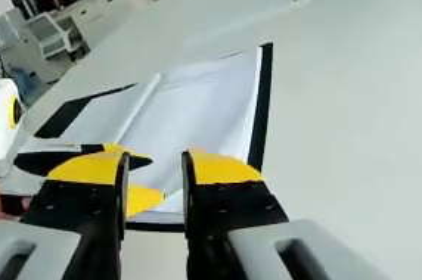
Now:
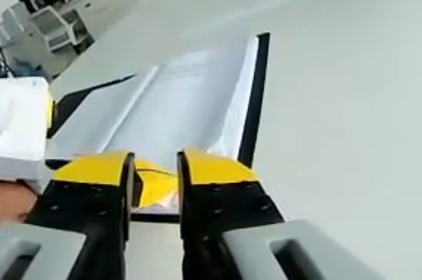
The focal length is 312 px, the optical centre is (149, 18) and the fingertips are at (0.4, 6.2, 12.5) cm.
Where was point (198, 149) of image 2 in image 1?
[203, 149]
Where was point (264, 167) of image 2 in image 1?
[272, 174]
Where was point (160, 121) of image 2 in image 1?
[166, 130]
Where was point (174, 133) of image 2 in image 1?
[181, 141]
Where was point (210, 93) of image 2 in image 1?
[216, 102]
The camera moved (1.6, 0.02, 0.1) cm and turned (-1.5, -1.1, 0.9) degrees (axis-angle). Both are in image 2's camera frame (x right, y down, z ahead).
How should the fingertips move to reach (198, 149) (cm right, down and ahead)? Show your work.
Match in image 1: (203, 149)
Lens distortion: too large to triangulate
Estimated depth ≈ 28.4 cm
Right of the camera ≈ 4.8 cm
Down from the camera ≈ 12.9 cm
Offset = (right, down, depth) − fingertips = (4.8, 12.9, 28.4) − (0.4, 6.2, 12.5) = (4.4, 6.7, 15.9) cm
Would closing now pinch that exact spot? no
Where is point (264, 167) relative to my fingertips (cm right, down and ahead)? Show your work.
Match in image 1: (272, 174)
Lens distortion: too large to triangulate
Estimated depth ≈ 23.4 cm
Right of the camera ≈ 9.9 cm
Down from the camera ≈ 12.9 cm
Offset = (right, down, depth) − fingertips = (9.9, 12.9, 23.4) − (0.4, 6.2, 12.5) = (9.5, 6.7, 10.9) cm
Would closing now pinch that exact spot? no
